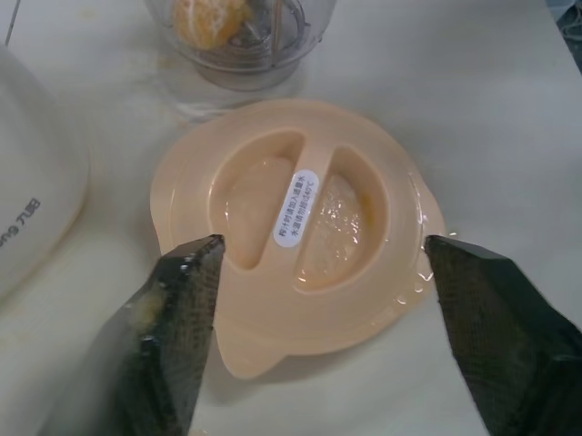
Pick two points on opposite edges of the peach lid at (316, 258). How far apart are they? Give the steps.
Physical span ~ 12.7 cm
Edges: (234, 111), (362, 340)
Span in pixels = sqrt((362 - 234)**2 + (340 - 111)**2) = 262 px
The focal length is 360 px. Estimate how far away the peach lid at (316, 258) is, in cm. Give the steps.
Depth = focal length * physical span / span in pixels = 360 * 12.7 / 262 = 17.5 cm
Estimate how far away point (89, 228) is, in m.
0.18
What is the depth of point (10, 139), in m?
0.14
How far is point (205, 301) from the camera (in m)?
0.08
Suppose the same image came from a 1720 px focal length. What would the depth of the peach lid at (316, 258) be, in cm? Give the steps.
Depth = focal length * physical span / span in pixels = 1720 * 12.7 / 262 = 83.4 cm
